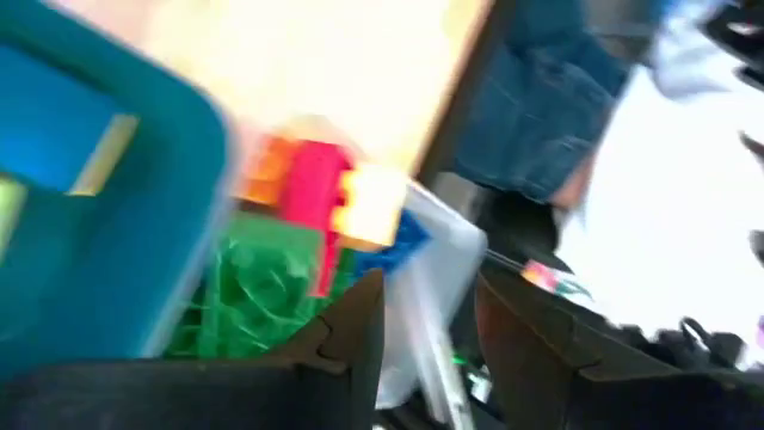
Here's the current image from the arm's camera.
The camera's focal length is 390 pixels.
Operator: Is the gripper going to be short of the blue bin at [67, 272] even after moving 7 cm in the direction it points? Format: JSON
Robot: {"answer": false}
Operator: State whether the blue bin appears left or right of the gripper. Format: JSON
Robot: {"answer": "left"}
